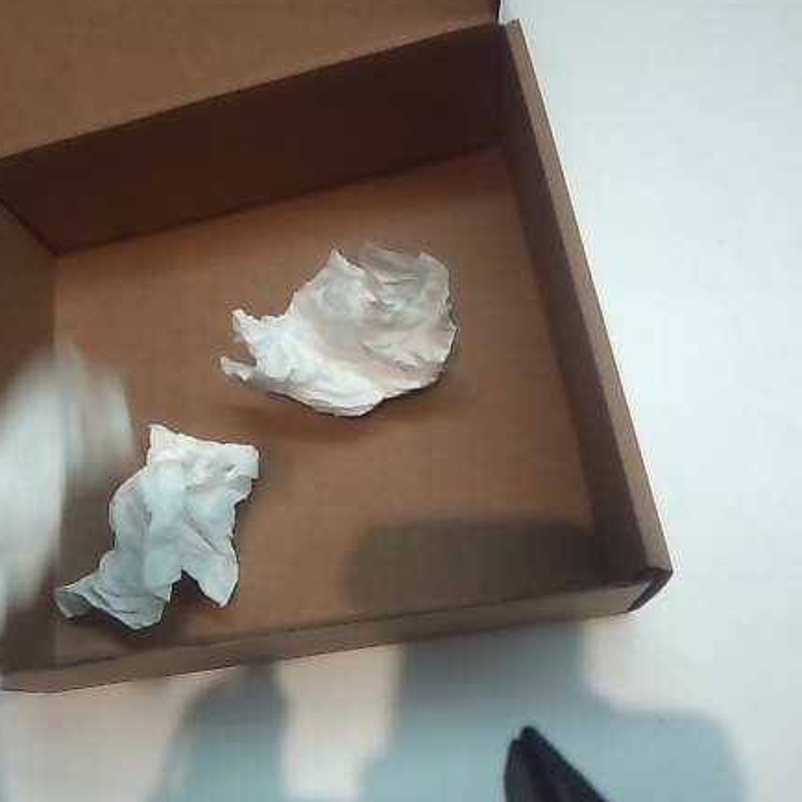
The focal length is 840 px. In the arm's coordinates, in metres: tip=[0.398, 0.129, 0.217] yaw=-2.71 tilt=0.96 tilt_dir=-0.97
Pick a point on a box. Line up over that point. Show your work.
Box: at (178, 150)
Spot straight below the gripper: (391, 774)
Gap right in the picture ≈ -0.067 m
Gap up in the picture ≈ 0.209 m
Picture right, in the arm's axes = (cos(yaw), sin(yaw)) = (cos(-2.71), sin(-2.71)) = (-0.908, -0.418)
Picture up, in the arm's axes = (-sin(yaw), cos(yaw)) = (0.418, -0.908)
Move = gap right * picture right + gap up * picture up = -0.067 * (-0.908, -0.418) + 0.209 * (0.418, -0.908) = (0.148, -0.162) m
Target = tip + move = (0.398, 0.129) + (0.148, -0.162) = (0.546, -0.033) m
Length of the move = sqrt(0.148^2 + (-0.162)^2) = 0.219 m
Lined up to begin with (within 0.02 m)? 0.219 >= 0.02, so no
